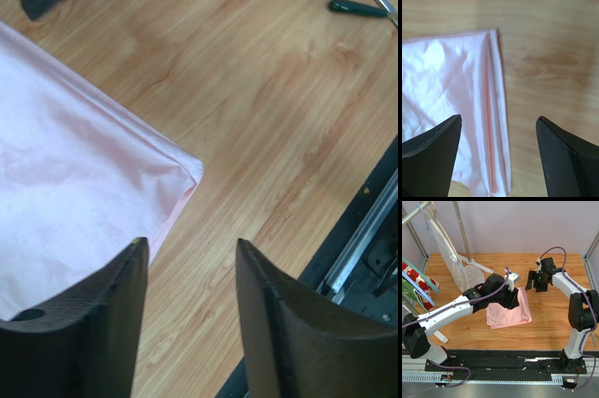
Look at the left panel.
How far is the napkin at <1, 183> from the end effector fingertips? 23.6 centimetres
